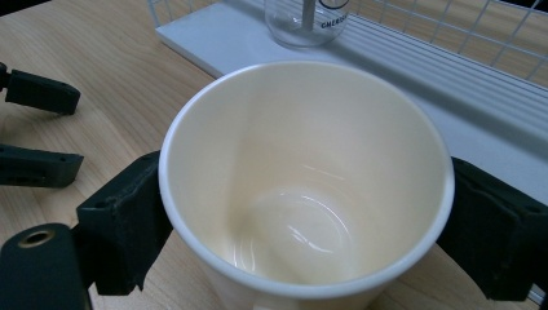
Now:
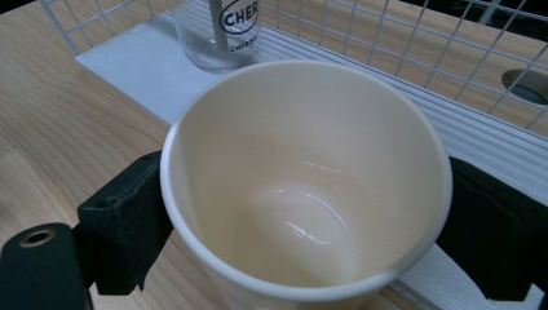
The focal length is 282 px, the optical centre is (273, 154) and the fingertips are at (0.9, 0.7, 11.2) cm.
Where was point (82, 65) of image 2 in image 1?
[162, 36]
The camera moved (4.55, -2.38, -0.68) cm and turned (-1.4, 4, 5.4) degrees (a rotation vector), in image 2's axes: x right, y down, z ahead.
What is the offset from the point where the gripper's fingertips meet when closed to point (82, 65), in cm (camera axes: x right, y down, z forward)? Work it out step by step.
In image 1: (162, 36)
Lens distortion: small
With the camera's turn undone = (162, 36) rotated by (1.4, -4, -5.4) degrees = (126, 36)
Disparity in x = 126 - 82 = 44 px
Pixels from centre = 126 - 273 = -147 px
Depth = (focal length * move right - pixels from centre * move ahead) / disparity = (282 * 4.55 - (-147) * (-0.68)) / 44 = (1283.1 - 99.96) / 44 = 1183.14 / 44 = 26.9 cm
Right of the camera ≈ -18.5 cm
Down from the camera ≈ -8.6 cm
Offset = (right, down, depth) - fingertips = (-18.5, -8.6, 26.9) - (0.9, 0.7, 11.2) = (-19.4, -9.3, 15.7) cm
Between the fingers? no
